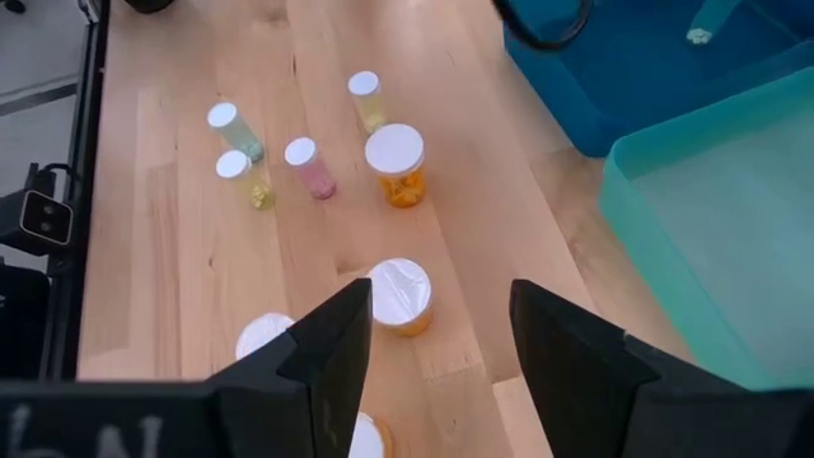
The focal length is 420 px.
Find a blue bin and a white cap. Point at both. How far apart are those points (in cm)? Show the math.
Blue bin: at (628, 78), depth ≈ 39.5 cm
White cap: at (394, 148), depth ≈ 31.8 cm
Gap across the image ≈ 23.8 cm
Depth gap = 39.5 - 31.8 = 7.7 cm
Total distance = sqrt(gap across the image^2 + depth gap^2) = sqrt(23.8^2 + 7.7^2) = 25.0 cm
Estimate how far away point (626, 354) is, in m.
0.067
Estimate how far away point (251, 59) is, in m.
0.473
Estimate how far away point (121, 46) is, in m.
0.514
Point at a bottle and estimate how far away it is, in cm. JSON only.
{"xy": [303, 159], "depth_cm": 32.8}
